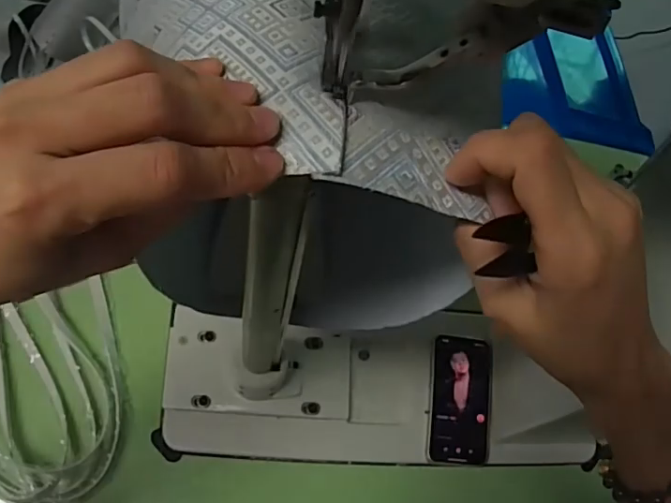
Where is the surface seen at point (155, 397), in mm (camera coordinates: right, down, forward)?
(-195, 159, 592)

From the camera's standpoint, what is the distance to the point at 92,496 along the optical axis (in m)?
0.539

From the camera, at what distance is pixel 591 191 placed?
0.191 metres

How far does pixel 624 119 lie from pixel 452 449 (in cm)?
64.6

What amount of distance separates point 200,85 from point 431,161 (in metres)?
0.089

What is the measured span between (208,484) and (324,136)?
48.2cm

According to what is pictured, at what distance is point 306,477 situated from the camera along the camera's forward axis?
585mm

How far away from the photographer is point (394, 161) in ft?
0.685

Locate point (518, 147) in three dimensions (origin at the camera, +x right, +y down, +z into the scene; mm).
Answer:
(59, -34, 177)

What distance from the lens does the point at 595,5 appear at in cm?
18.4

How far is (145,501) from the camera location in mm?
550

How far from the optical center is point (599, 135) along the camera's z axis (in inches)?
33.49

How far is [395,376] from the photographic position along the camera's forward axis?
651mm

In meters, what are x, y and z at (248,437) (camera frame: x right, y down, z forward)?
(-0.090, 0.198, 0.589)

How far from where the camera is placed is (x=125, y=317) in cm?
63.0
